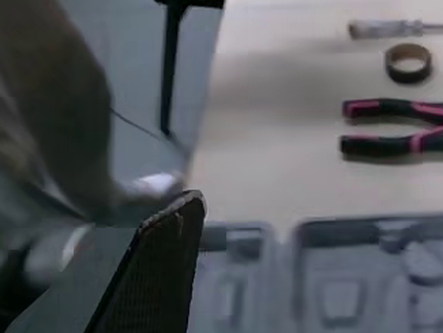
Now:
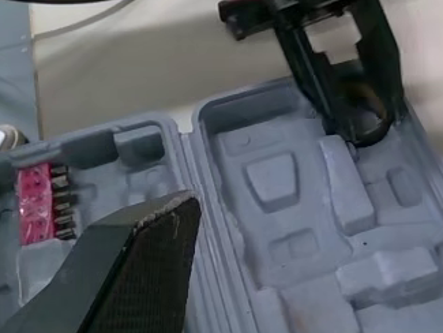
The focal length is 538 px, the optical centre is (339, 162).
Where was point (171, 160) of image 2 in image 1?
[264, 262]
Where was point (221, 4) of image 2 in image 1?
[343, 138]
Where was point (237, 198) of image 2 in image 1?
[306, 309]
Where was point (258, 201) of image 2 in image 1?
[322, 316]
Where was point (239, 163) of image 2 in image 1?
[317, 278]
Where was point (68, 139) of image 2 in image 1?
hidden
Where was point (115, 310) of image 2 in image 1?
on the gripper
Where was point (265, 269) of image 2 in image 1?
out of view
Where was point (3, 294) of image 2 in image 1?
out of view
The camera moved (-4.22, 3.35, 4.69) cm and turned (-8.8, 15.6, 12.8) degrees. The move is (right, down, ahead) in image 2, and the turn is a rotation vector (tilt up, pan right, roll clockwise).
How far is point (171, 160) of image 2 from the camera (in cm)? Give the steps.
Same point in image 1: (264, 262)
Lens distortion: small
Without the rotation = (264, 262) rotated by (8.8, -15.6, -12.8) degrees = (126, 214)
Parallax in y = 214 - 160 = 54 px
Pixels from centre = 214 - 162 = 52 px
Depth = (focal length * move down - pixels from centre * move ahead) / parallax = (538 * 3.35 - 52 * 4.69) / 54 = (1802.3 - 243.88) / 54 = 1558.42 / 54 = 28.9 cm
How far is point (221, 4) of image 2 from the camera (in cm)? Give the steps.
Same point in image 1: (343, 138)
Lens distortion: small
Without the rotation = (343, 138) rotated by (8.8, -15.6, -12.8) degrees = (177, 68)
Parallax in y = 68 - 4 = 64 px
Pixels from centre = 68 - 162 = -94 px
Depth = (focal length * move down - pixels from centre * move ahead) / parallax = (538 * 3.35 - (-94) * 4.69) / 64 = (1802.3 - (-440.86)) / 64 = 2243.16 / 64 = 35.0 cm
